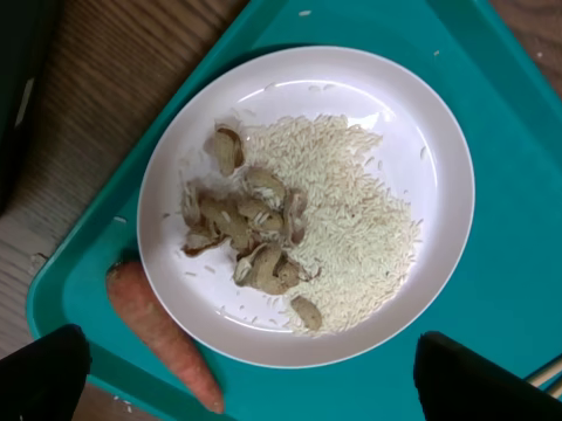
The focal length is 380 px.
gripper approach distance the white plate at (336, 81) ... 5.3 inches
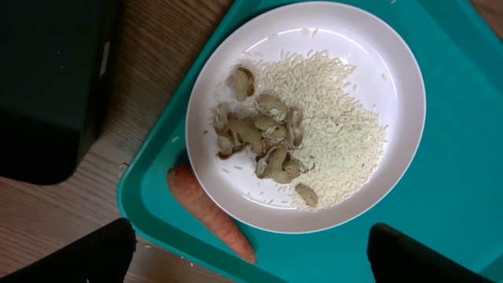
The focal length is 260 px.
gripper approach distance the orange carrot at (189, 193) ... 3.6 inches
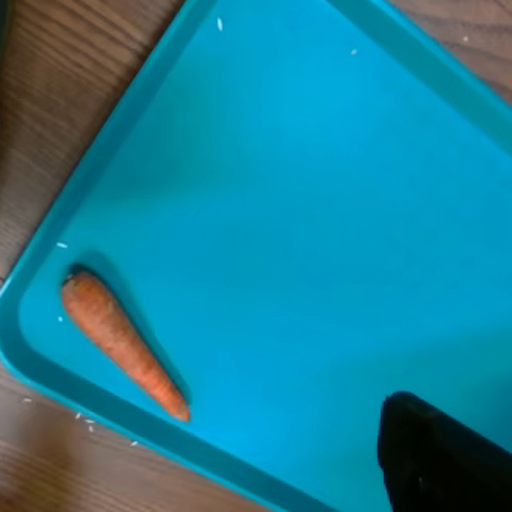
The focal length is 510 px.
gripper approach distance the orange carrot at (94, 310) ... 6.8 inches
